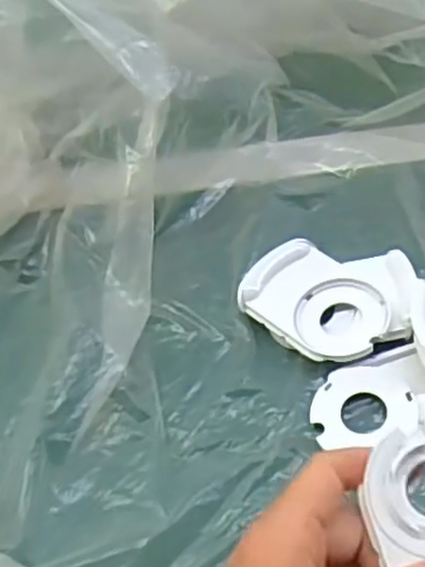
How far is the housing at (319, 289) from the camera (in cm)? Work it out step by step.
Opposite edges: (236, 293), (409, 313)
Real size ≈ 9.7 cm
Apparent size = sqrt((409 - 236)^2 + (313 - 293)^2) = 174 px
Focal length ≈ 730 px
Depth = focal length * real size / apparent size = 730 * 9.7 / 174 = 40.7 cm
